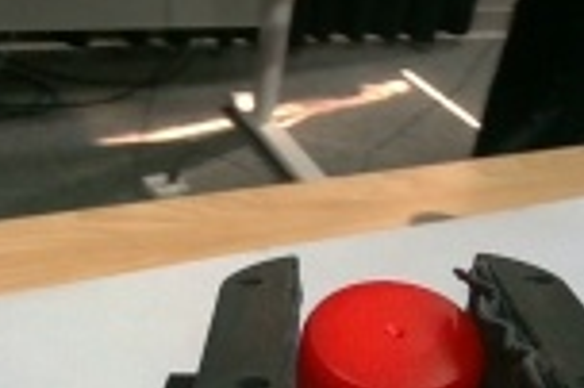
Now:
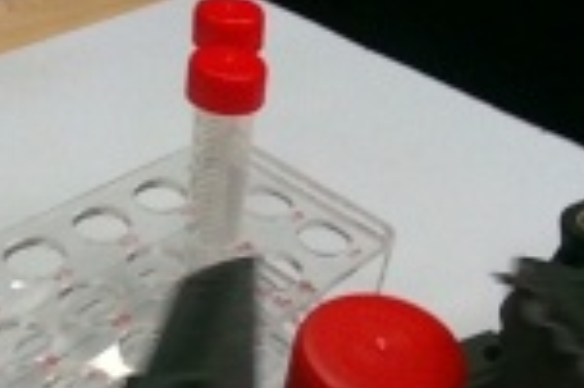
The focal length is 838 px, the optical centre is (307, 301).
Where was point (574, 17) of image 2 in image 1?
out of view
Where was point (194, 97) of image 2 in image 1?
out of view
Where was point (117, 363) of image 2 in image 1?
out of view
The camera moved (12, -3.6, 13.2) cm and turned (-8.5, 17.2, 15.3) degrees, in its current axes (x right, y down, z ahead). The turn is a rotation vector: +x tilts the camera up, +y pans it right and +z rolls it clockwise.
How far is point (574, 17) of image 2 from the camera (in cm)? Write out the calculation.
In image 1: out of view, so can't triangulate
Depth ≈ 93.7 cm
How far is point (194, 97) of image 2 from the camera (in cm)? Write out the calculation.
In image 1: out of view, so can't triangulate
Depth ≈ 21.8 cm
